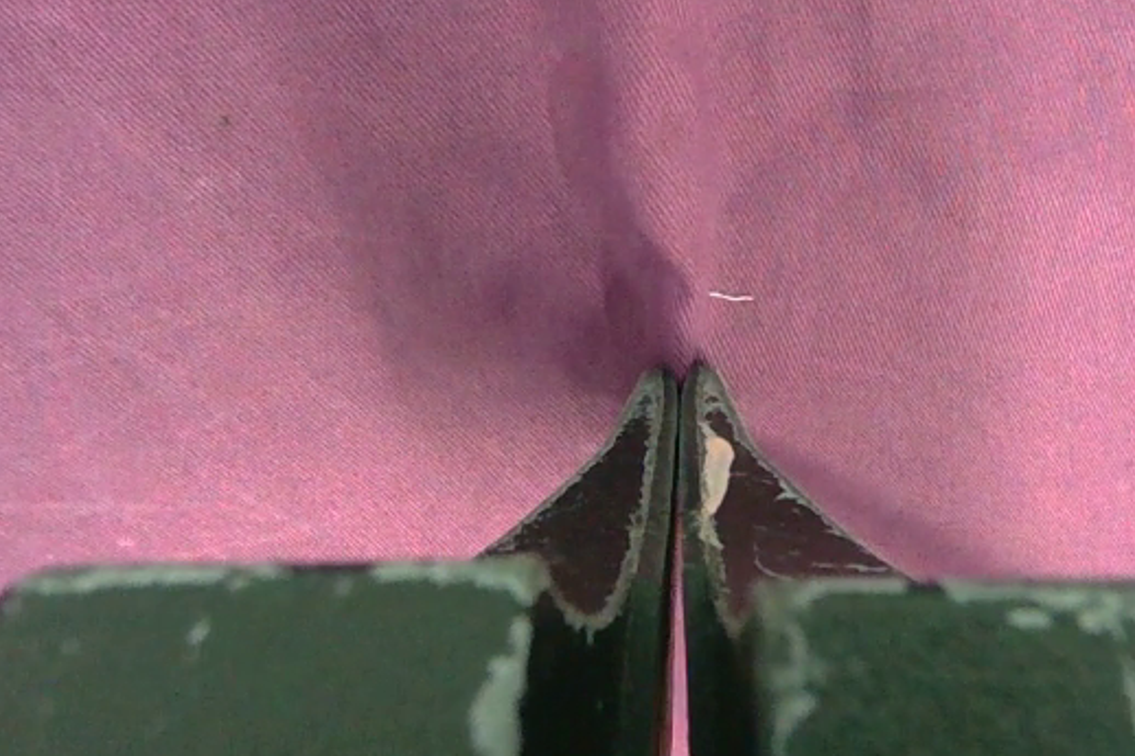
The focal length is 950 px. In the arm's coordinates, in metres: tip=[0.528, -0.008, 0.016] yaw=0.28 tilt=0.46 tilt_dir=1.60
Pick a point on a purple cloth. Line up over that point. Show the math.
Purple cloth: pixel (323, 64)
Where the gripper would land: (676, 380)
Offset right in the picture: about -0.045 m
Offset up in the picture: about 0.053 m
Picture right, in the arm's axes = (cos(yaw), sin(yaw)) = (cos(0.28), sin(0.28)) = (0.961, 0.276)
Picture up, in the arm's axes = (-sin(yaw), cos(yaw)) = (-0.276, 0.961)
Move = offset right * picture right + offset up * picture up = -0.045 * (0.961, 0.276) + 0.053 * (-0.276, 0.961) = (-0.058, 0.039) m
Target = tip + move = (0.528, -0.008) + (-0.058, 0.039) = (0.470, 0.031) m
Length of the move = sqrt((-0.058)^2 + 0.039^2) = 0.070 m
Lined up already (within 0.02 m)? 0.070 >= 0.02, so no
